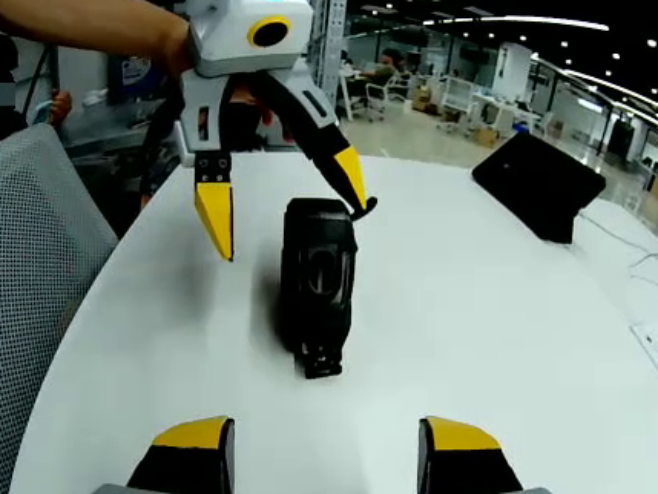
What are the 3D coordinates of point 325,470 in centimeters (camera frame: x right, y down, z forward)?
(-0.1, 11.9, 14.5)

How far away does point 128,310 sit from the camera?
8.70 inches

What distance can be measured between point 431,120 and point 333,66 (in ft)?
13.040

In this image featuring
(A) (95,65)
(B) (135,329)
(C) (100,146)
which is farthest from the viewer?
(A) (95,65)

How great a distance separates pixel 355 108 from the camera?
391.6 cm

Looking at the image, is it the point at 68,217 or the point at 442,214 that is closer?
the point at 68,217

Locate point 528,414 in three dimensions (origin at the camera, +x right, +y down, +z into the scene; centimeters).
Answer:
(14.2, 11.7, 17.5)

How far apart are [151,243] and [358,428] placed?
26.3 centimetres

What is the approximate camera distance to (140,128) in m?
0.934

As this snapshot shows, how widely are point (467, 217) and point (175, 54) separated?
1.279 ft

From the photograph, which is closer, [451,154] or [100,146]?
[100,146]

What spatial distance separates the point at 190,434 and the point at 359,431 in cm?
11.5

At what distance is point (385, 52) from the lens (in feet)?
15.434

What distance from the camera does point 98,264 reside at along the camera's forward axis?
28.0cm

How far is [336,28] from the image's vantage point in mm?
780

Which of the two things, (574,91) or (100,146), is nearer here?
(100,146)

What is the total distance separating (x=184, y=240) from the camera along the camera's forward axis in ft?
1.013

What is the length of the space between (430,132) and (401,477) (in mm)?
4103

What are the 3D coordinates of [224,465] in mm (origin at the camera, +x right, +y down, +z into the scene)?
(-30, 61, 73)

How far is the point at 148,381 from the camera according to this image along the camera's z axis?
0.572 feet

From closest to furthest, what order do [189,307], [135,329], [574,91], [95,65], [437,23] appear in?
[135,329]
[189,307]
[95,65]
[574,91]
[437,23]

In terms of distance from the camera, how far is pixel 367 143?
9.999ft

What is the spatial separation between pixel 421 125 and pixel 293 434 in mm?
4389
